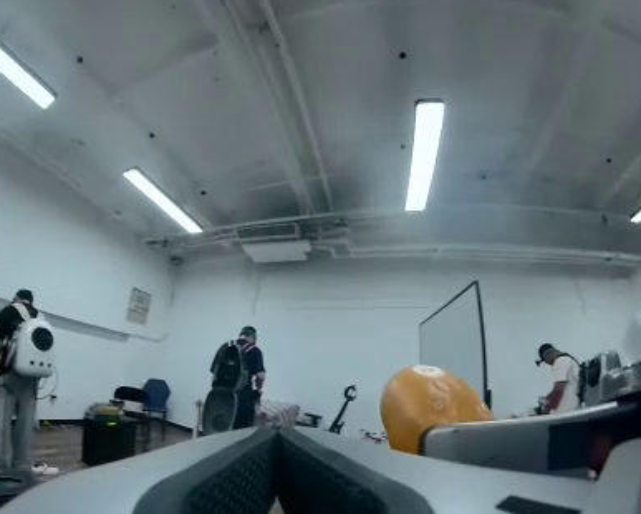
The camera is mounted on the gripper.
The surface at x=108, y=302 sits 3.05 meters from the camera.
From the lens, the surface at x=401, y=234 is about 4.20 meters away.
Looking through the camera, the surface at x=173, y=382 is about 3.62 meters away.
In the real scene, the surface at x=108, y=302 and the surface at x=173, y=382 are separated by 1.85 meters, point to point.
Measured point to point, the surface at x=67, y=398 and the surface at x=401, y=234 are 5.75 meters apart.
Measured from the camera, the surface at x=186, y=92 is 2.15 meters away.
